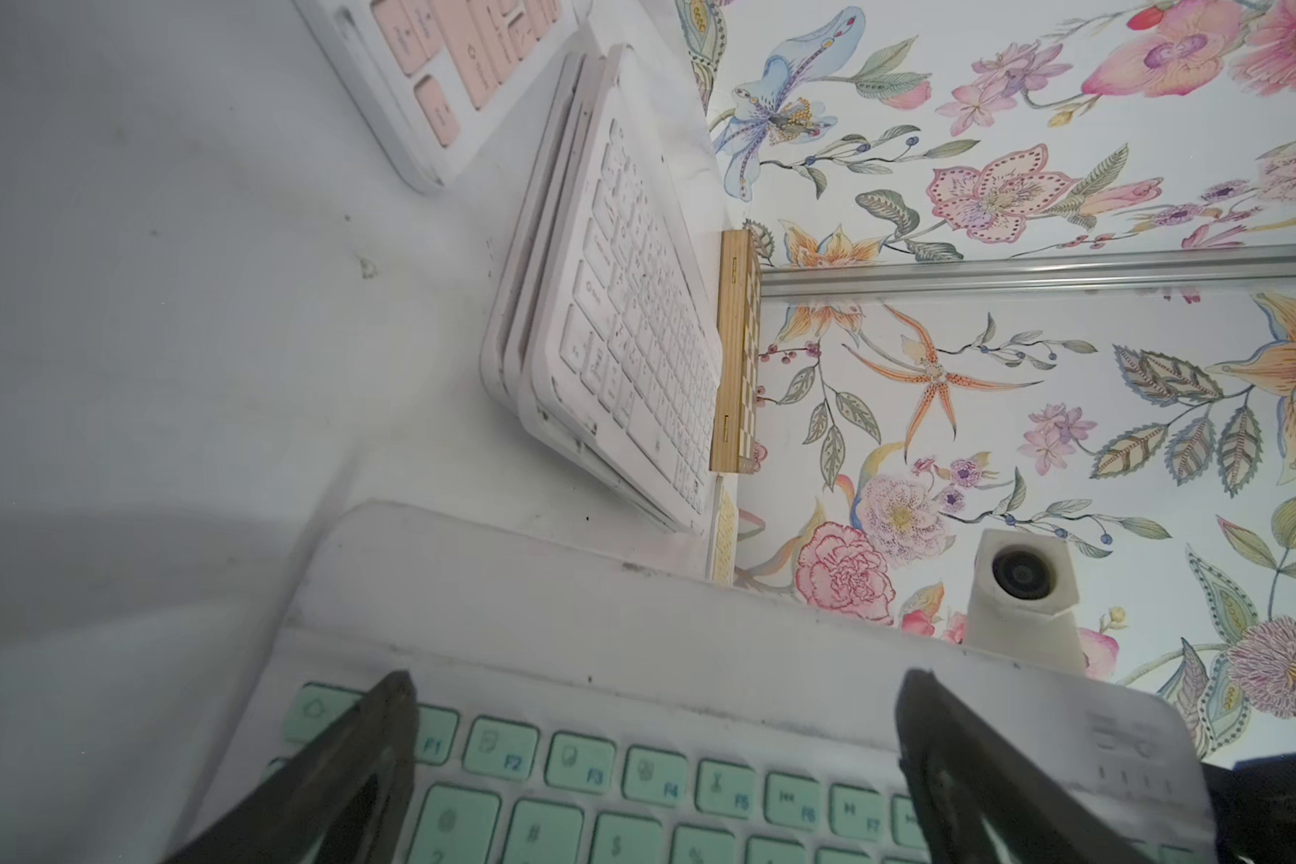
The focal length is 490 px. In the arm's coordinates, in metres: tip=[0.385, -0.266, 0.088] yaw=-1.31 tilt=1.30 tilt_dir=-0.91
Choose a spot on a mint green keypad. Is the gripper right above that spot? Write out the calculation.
Mint green keypad: at (500, 751)
Where the gripper would land: (362, 643)
Gap right in the picture ≈ -0.010 m, ignoring height (the point only appears right of the landing spot because of the viewpoint)
Gap up in the picture ≈ -0.009 m
Picture right, in the arm's axes = (cos(yaw), sin(yaw)) = (cos(-1.31), sin(-1.31)) = (0.258, -0.966)
Picture up, in the arm's axes = (-sin(yaw), cos(yaw)) = (0.966, 0.258)
Move = gap right * picture right + gap up * picture up = -0.010 * (0.258, -0.966) + (-0.009) * (0.966, 0.258) = (-0.011, 0.007) m
Target = tip + move = (0.385, -0.266) + (-0.011, 0.007) = (0.374, -0.259) m
Length of the move = sqrt((-0.011)^2 + 0.007^2) = 0.013 m
Lined up (within 0.02 m)? 0.013 < 0.02, so yes
